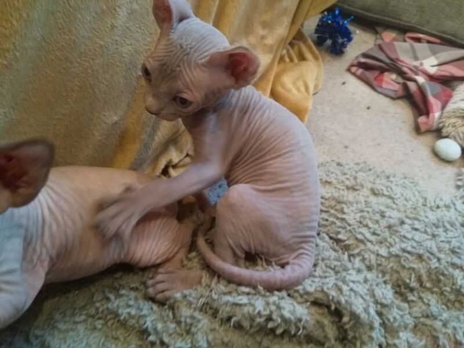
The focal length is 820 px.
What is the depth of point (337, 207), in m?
0.713
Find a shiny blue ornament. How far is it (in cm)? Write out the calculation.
Pixel: (333, 31)
Opposite edges: (326, 11), (340, 54)
Apparent size = √((340 − 326)² + (54 − 11)²) = 45 px
Real size ≈ 5.0 cm
Distance from the camera = focal length × real size ÷ apparent size = 820 × 5.0 ÷ 45 = 91.1 cm
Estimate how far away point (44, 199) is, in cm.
58.2
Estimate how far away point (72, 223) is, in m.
0.594
